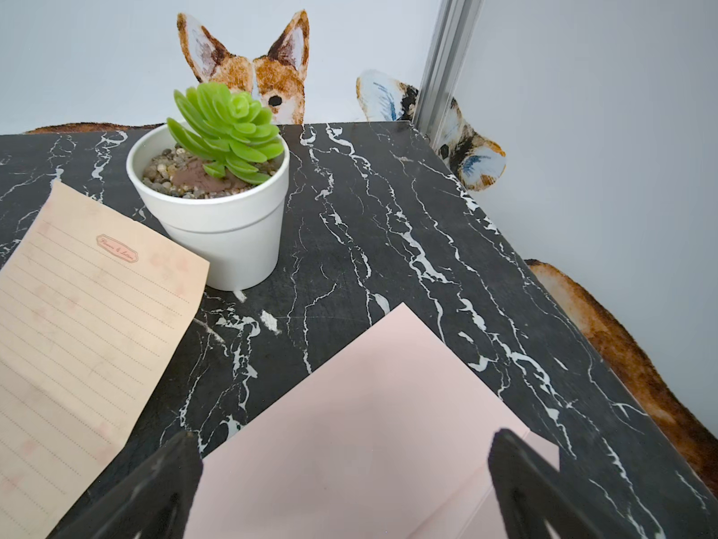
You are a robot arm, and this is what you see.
Compute the norm of the vector from the small white pot at (216, 234) to the pink envelope at (348, 410).
=> 4.9 inches
Is it the surface at (683, 174) or the small white pot at (216, 234) that's farther from the camera?
=> the surface at (683, 174)
Which of these is closer to the viewer: the surface at (536, 152) or the pink envelope at (348, 410)?
=> the pink envelope at (348, 410)
